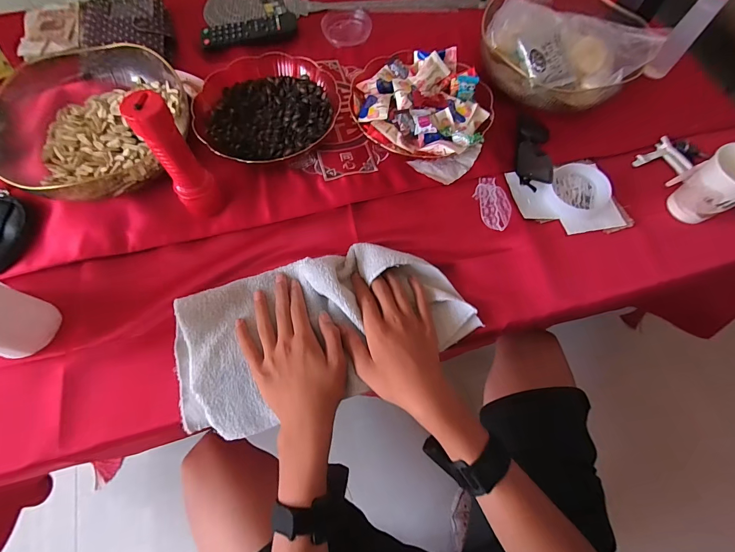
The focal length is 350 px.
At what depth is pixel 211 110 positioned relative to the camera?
483 millimetres

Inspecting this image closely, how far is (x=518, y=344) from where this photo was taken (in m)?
0.532

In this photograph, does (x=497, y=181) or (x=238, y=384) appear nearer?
(x=238, y=384)

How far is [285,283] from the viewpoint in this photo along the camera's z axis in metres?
0.422

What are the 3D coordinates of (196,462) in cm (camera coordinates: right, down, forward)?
(-24.4, 26.5, 49.6)

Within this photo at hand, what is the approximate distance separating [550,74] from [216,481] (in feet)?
2.415

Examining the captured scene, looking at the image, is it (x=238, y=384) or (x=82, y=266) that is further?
(x=82, y=266)

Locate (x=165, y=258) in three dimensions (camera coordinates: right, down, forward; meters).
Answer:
(-0.253, -0.022, 0.435)

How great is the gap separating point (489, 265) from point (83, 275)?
19.79 inches

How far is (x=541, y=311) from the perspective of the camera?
419 mm

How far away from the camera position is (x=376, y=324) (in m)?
0.383

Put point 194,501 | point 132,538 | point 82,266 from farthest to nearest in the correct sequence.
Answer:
point 132,538
point 194,501
point 82,266

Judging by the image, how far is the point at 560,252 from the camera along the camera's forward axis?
449 millimetres

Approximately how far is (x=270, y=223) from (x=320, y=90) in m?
0.217

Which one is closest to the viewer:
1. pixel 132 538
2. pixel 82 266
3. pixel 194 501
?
pixel 82 266

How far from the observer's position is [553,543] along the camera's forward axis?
30.1 centimetres

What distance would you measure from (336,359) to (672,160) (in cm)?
54.3

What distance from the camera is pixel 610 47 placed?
505 mm

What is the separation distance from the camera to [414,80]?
0.493 meters

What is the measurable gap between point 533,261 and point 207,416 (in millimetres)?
424

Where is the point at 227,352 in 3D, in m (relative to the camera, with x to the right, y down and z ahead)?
(-0.159, 0.087, 0.395)

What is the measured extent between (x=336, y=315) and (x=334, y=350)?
0.149ft

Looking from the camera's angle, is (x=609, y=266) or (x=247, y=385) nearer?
(x=247, y=385)
